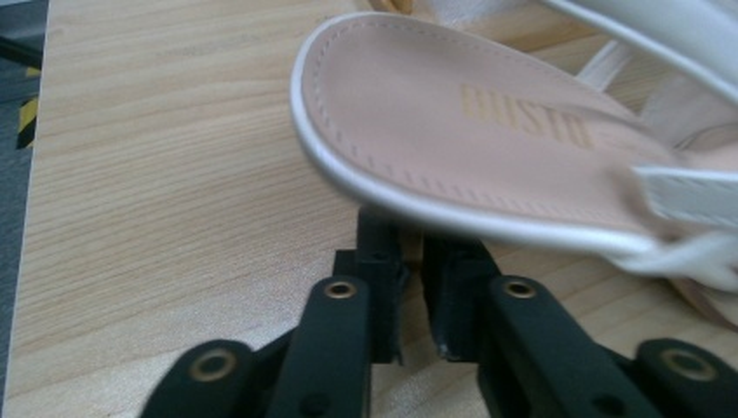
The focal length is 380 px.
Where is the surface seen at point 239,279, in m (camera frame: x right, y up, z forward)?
(-0.041, -0.022, 0.120)

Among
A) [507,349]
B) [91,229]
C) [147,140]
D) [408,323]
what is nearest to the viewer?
[507,349]

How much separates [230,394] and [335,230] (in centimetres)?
8.0

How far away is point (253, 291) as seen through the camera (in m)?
0.118

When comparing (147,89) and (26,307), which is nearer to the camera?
(26,307)

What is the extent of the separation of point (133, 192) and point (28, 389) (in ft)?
0.214

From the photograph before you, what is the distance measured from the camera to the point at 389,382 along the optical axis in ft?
0.342

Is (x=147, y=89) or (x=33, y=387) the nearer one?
(x=33, y=387)

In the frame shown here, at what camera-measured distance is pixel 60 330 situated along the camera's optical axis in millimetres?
111

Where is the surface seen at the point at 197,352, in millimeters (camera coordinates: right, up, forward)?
(-27, -22, 59)

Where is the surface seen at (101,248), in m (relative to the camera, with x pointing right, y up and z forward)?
(-0.089, -0.013, 0.125)

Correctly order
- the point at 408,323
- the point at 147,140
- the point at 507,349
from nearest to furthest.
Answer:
the point at 507,349
the point at 408,323
the point at 147,140

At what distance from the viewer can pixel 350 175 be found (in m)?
0.074

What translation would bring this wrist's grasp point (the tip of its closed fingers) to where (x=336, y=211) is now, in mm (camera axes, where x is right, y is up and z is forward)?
(-21, 7, 19)

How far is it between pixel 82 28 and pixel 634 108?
26.2 centimetres

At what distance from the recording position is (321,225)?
0.130 meters

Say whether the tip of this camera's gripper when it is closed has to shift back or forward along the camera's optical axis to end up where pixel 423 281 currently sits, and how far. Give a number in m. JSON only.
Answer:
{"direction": "back", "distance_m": 0.019}

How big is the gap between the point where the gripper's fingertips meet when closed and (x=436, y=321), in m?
0.036

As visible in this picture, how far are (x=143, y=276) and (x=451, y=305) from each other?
0.324ft

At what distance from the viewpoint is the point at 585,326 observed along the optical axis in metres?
0.112

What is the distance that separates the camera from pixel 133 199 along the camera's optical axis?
0.135 meters

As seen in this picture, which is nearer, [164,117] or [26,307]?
[26,307]

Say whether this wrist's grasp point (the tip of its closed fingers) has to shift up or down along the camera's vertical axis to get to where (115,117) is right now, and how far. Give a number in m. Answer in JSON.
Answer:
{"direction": "up", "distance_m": 0.046}

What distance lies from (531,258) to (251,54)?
15.0 centimetres

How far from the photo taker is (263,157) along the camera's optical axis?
0.145m

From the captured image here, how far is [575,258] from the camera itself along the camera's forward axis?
0.124m
